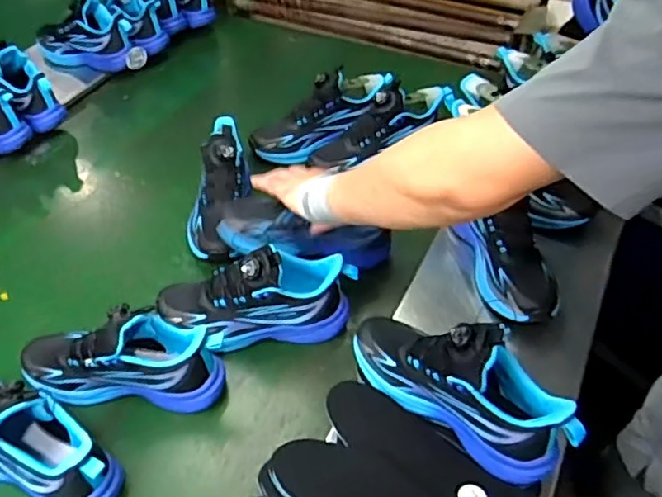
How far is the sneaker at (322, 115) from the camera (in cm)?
105.2
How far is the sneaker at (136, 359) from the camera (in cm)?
74.8
